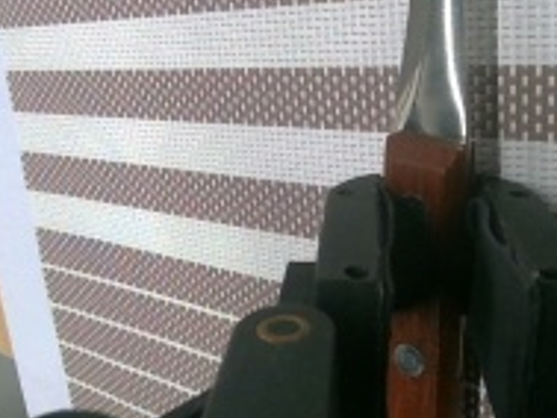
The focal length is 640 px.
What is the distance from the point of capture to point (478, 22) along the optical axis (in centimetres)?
9.1

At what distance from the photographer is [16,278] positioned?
0.216m

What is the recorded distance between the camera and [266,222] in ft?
0.449

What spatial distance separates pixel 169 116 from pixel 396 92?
6.0 centimetres

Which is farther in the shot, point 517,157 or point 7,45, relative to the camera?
point 7,45

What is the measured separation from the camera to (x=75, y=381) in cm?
21.1

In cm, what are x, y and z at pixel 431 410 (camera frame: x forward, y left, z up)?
(9.5, -2.3, -3.0)

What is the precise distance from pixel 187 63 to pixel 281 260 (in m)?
0.046

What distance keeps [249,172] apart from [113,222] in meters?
0.053

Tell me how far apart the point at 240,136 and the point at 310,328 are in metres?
0.072

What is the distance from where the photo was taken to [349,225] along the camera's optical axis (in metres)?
0.084

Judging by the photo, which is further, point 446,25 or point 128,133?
point 128,133

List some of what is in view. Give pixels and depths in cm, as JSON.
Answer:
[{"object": "striped placemat", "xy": [210, 63], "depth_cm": 13.4}, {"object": "fork", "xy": [440, 30], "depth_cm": 9.0}]

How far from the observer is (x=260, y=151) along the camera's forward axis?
132 mm

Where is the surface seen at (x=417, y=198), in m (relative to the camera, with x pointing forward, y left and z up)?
(0.087, -0.019, 0.001)

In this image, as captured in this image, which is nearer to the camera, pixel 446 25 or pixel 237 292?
pixel 446 25

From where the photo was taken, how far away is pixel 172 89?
5.68 inches

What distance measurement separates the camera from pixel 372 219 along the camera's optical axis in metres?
0.085
